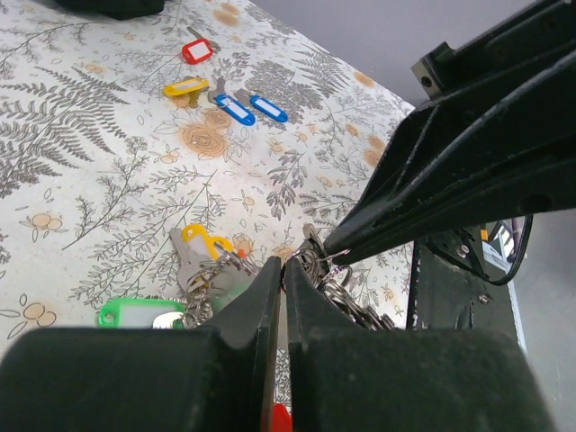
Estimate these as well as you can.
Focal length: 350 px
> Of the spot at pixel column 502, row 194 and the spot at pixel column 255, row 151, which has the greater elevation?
spot at pixel column 502, row 194
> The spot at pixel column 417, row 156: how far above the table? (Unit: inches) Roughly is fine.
6
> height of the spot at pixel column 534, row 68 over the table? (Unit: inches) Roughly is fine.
8
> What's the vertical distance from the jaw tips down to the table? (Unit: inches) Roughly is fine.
4
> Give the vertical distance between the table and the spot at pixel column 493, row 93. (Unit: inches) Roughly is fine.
7
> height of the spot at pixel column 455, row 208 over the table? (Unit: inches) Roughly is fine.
6
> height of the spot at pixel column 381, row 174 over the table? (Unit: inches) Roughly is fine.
5
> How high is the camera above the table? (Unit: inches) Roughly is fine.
8
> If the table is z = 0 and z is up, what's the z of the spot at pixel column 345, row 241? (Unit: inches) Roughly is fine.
5
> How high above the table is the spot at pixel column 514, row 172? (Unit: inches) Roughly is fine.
7
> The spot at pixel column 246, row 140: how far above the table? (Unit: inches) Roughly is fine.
0
